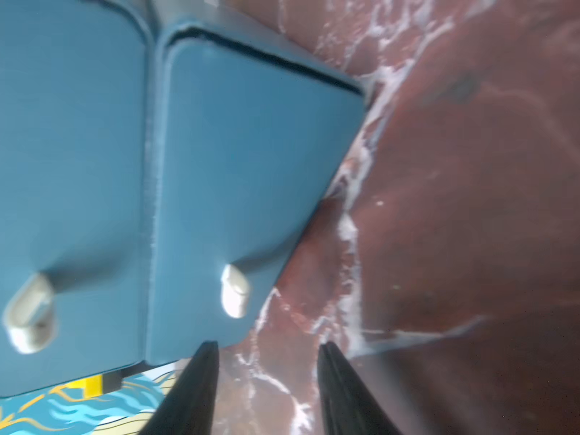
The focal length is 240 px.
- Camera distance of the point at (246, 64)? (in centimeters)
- approx. 6.6 centimeters
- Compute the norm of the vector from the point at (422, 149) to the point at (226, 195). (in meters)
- approx. 0.069 meters
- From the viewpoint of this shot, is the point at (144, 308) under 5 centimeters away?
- no
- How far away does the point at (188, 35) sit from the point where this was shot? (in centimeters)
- approx. 5.8 centimeters
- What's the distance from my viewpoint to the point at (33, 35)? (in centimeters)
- approx. 4.7 centimeters
